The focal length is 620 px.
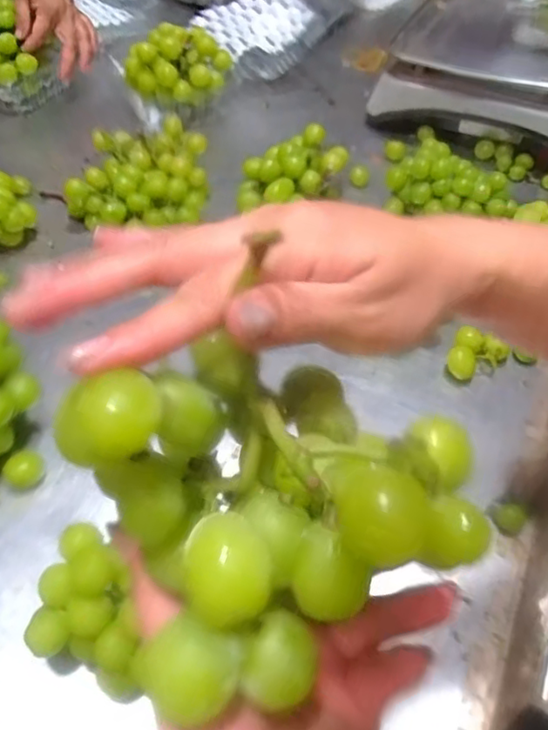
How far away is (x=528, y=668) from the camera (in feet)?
1.283

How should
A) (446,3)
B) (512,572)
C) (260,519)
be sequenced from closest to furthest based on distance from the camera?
(260,519)
(512,572)
(446,3)

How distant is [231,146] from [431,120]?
0.938ft

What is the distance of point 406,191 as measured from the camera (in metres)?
0.701

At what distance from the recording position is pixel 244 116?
0.875m

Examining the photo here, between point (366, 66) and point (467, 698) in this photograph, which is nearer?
point (467, 698)

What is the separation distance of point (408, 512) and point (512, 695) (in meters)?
0.307

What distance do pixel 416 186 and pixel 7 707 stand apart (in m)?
0.603

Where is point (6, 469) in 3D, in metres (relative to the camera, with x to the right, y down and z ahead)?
(-0.210, 0.081, 0.494)

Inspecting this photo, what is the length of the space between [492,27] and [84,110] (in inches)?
23.22

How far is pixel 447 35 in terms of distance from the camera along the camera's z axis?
0.807m

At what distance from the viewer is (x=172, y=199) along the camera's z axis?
708 millimetres

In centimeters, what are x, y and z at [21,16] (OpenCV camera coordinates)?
(-32.1, -44.3, 74.7)

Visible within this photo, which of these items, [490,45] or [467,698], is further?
[490,45]

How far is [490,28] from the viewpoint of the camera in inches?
31.35

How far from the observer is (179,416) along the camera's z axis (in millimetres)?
181

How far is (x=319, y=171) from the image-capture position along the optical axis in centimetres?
67.4

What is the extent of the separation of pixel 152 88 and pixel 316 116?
0.234 meters

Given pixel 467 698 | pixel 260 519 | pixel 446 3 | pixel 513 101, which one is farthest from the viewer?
pixel 446 3

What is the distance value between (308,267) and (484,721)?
0.368m

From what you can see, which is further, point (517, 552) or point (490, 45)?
point (490, 45)

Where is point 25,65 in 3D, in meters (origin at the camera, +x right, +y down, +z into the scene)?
(-0.326, -0.393, 0.779)

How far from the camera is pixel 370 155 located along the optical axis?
786 millimetres
